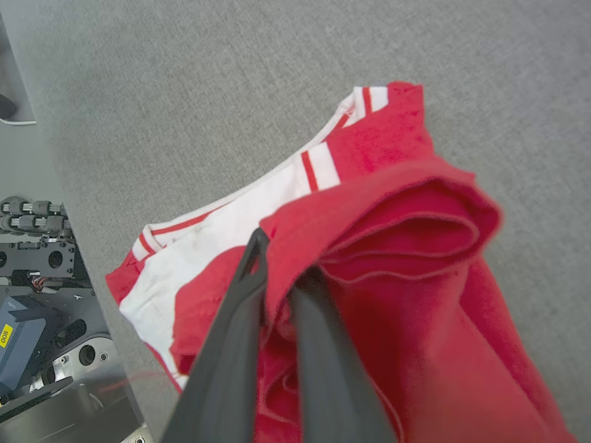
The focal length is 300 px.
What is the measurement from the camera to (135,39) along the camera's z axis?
0.194m

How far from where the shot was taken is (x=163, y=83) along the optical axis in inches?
7.28

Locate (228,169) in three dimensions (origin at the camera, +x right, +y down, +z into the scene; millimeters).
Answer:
(-39, -30, 169)

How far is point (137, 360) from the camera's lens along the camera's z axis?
182 millimetres

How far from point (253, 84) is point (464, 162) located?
119 mm

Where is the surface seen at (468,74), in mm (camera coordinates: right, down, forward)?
(87, -74, 154)

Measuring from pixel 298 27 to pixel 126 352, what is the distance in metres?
0.227

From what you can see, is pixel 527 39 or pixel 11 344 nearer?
pixel 527 39

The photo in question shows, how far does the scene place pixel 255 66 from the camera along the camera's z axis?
0.173 meters

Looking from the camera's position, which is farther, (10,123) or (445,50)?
(10,123)

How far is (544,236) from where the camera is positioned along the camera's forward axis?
138mm

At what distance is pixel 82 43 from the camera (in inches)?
8.11

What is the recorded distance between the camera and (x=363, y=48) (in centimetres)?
16.4

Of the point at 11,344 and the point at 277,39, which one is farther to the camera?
the point at 11,344

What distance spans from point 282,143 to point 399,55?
3.02 inches

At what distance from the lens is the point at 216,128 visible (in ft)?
0.568

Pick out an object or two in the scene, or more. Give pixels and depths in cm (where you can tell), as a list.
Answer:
- white sleeve [226, 234]: 15.4 cm
- shirt [405, 247]

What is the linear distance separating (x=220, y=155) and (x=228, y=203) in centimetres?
3.1
